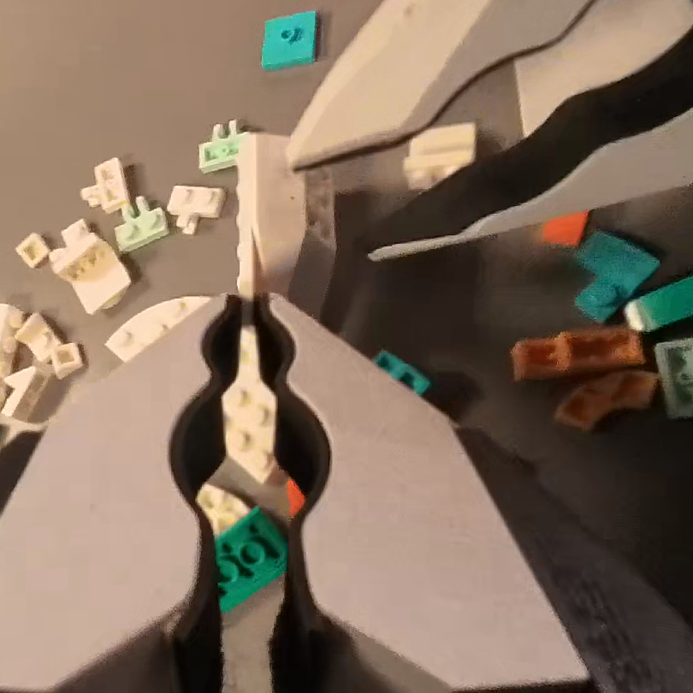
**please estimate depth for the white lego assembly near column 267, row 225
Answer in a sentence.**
The depth at the white lego assembly near column 267, row 225 is 15.4cm.

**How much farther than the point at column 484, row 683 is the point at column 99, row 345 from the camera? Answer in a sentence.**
In this image, the point at column 99, row 345 is behind the point at column 484, row 683 by roughly 12.9cm.

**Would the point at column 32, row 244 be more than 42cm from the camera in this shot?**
No

